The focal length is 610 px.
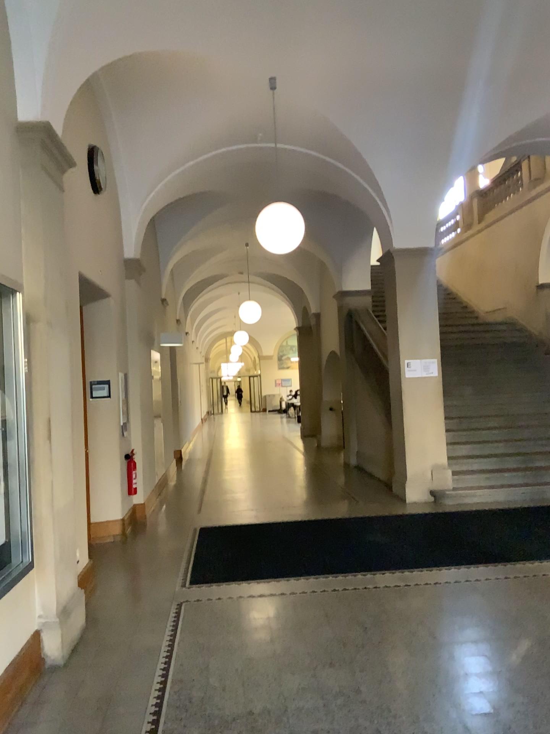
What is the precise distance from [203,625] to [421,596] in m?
1.58

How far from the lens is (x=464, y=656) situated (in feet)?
11.4

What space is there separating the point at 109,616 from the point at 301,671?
1.61 metres

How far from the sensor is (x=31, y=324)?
3.55m

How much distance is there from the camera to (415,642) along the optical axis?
3.67 metres

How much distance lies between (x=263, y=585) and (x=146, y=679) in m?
1.59

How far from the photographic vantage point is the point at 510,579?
185 inches

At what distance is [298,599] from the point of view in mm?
4492

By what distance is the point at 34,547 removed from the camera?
10.8 ft

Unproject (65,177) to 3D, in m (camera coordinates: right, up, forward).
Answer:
(-1.42, 1.24, 4.18)

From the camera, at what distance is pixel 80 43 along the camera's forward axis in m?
4.13

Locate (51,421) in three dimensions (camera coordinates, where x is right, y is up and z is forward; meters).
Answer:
(-1.36, -0.38, 3.73)

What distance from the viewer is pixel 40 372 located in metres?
3.54

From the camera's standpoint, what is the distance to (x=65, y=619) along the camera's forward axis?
3850mm

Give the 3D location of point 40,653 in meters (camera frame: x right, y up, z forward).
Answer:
(-1.35, -1.71, 3.54)

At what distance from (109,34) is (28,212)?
5.14ft
